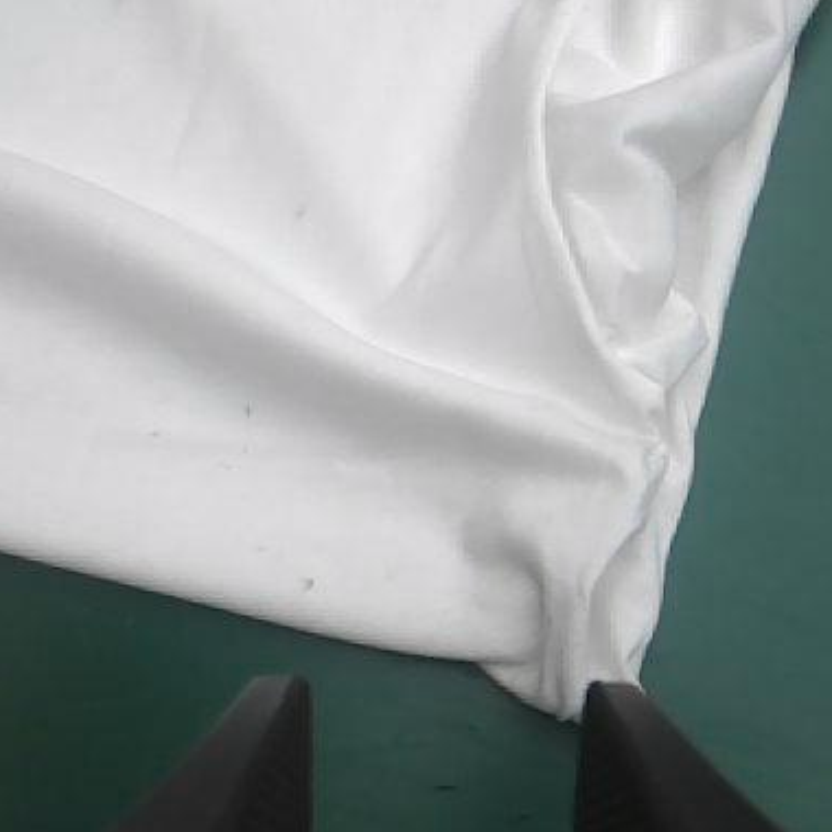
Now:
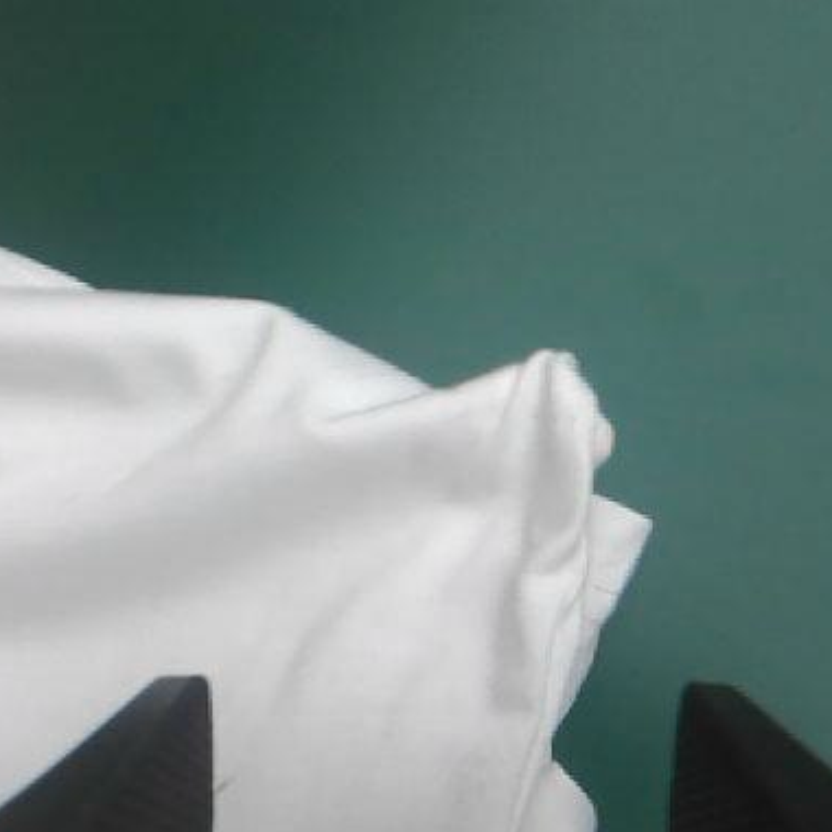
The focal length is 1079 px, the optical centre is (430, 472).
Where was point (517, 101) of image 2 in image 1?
out of view
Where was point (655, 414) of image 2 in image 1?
out of view
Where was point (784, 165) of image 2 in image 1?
out of view
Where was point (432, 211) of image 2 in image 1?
out of view
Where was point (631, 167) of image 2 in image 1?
out of view
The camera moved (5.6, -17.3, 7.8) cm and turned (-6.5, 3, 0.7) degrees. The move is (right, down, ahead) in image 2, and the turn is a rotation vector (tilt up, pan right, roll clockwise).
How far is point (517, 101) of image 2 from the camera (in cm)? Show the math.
Match in image 1: out of view, so can't triangulate
Depth ≈ 22.9 cm
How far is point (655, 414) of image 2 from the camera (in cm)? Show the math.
Match in image 1: out of view, so can't triangulate
Depth ≈ 21.8 cm
